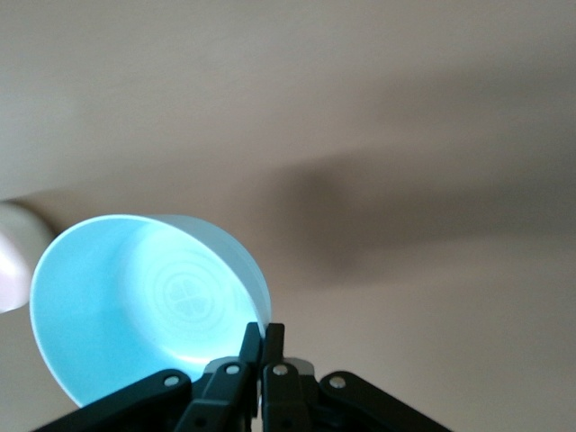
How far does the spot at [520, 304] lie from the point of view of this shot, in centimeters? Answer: 29.6 cm
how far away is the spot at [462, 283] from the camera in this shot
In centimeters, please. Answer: 29.9 cm
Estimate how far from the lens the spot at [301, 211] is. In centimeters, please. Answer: 30.5 cm
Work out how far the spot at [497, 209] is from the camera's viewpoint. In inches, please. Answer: 10.5 in
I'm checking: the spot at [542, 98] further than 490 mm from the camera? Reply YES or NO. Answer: NO
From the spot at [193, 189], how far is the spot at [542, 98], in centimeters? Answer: 27.7 cm
